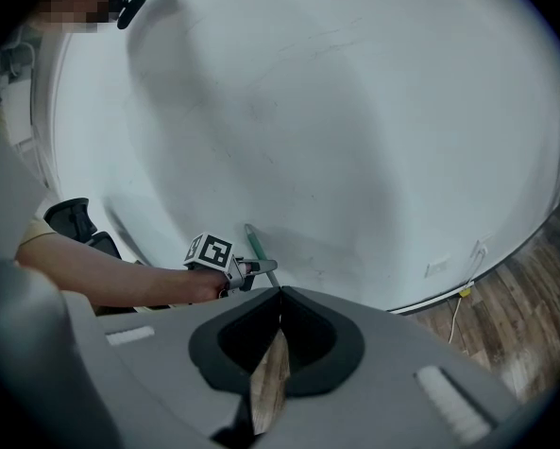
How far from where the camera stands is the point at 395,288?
0.421 metres

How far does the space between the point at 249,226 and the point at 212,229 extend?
11.1cm

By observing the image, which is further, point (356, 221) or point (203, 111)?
point (356, 221)

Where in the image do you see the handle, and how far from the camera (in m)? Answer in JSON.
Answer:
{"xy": [253, 234], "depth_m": 0.346}

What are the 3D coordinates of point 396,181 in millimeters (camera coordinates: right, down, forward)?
(223, -82, 222)

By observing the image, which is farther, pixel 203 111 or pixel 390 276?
pixel 390 276

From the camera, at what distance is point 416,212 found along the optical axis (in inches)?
9.74

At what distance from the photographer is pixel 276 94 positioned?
17.4cm

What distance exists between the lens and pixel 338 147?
211mm

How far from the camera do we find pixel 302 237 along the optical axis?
1.105 ft

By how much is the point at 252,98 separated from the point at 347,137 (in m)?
0.167

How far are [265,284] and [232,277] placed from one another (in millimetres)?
245

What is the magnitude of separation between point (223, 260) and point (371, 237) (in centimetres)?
32.9

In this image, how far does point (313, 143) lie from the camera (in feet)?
0.702

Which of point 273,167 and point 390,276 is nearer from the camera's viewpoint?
point 273,167

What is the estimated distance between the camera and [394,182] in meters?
0.225

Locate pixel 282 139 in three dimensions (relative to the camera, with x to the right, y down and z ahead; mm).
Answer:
(4, -142, 218)

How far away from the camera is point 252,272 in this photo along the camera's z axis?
0.304 m
